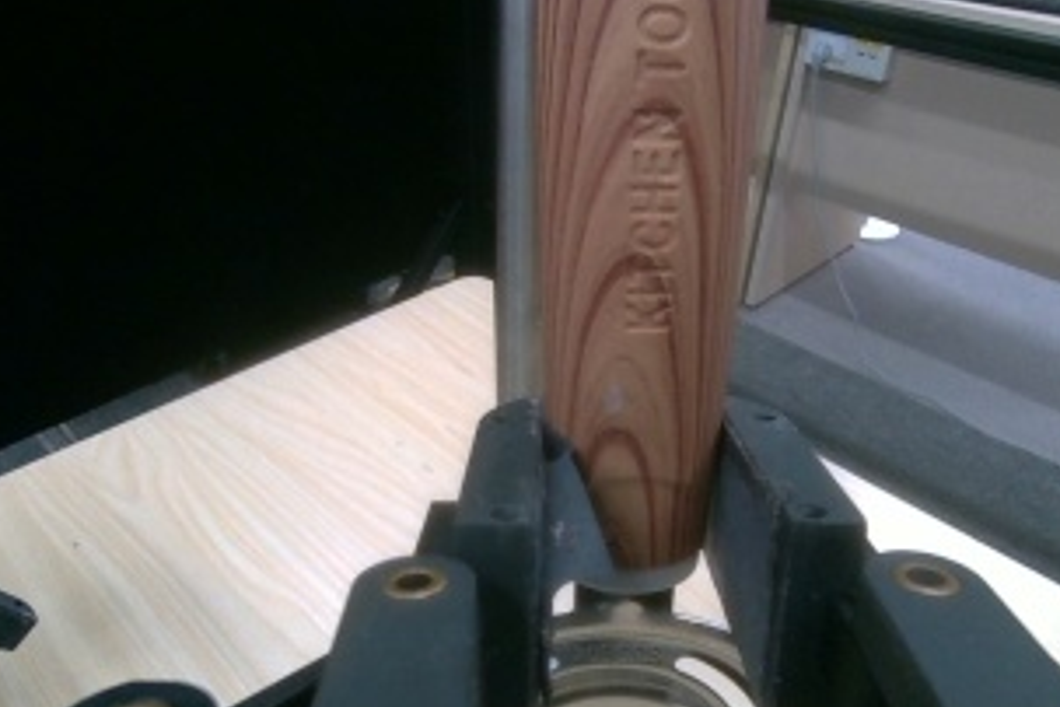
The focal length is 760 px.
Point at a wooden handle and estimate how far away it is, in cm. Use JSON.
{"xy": [655, 253], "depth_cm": 8.2}
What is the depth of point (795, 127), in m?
1.912
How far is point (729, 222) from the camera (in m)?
0.083
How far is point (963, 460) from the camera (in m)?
1.803
